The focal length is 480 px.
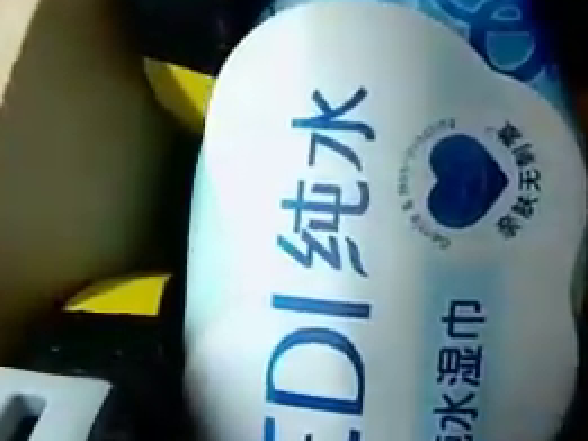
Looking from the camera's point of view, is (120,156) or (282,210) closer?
(282,210)

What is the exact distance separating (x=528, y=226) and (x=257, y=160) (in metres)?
0.053

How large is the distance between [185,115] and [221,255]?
0.043 m

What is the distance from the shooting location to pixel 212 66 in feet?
0.341

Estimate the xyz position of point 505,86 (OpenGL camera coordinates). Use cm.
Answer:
(4.2, 2.5, -8.5)

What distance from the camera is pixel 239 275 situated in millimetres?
93

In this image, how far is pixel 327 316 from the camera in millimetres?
86

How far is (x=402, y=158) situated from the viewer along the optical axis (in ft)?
0.282

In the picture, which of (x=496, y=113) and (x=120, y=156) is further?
(x=120, y=156)

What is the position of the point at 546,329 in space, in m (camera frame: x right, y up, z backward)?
(0.045, -0.023, -0.080)

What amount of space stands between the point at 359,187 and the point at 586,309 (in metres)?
0.053

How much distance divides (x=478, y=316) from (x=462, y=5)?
6.1 centimetres

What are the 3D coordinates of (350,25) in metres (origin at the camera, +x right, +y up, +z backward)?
(0.011, 0.038, -0.088)

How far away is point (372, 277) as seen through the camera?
0.279 ft

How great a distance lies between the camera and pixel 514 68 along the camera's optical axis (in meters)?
0.086

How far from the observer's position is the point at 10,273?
0.086 metres

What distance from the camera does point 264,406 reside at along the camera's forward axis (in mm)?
87

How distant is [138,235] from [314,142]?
0.207 feet

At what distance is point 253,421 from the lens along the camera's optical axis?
0.088m

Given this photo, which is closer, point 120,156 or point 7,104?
point 7,104
